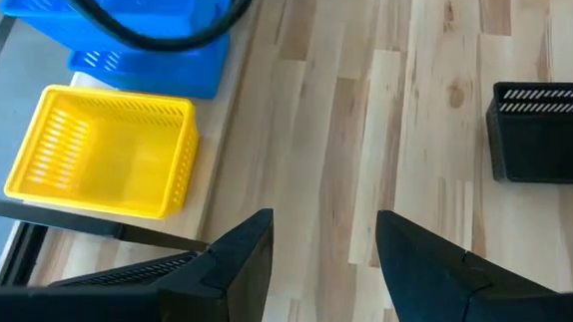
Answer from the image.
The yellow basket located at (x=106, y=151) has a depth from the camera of 0.38m.
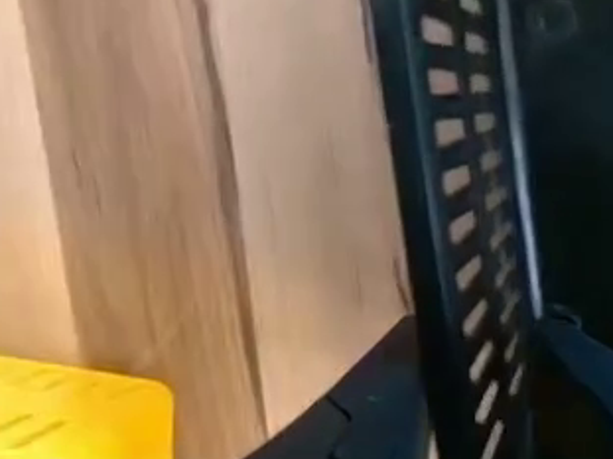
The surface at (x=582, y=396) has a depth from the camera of 0.07m.
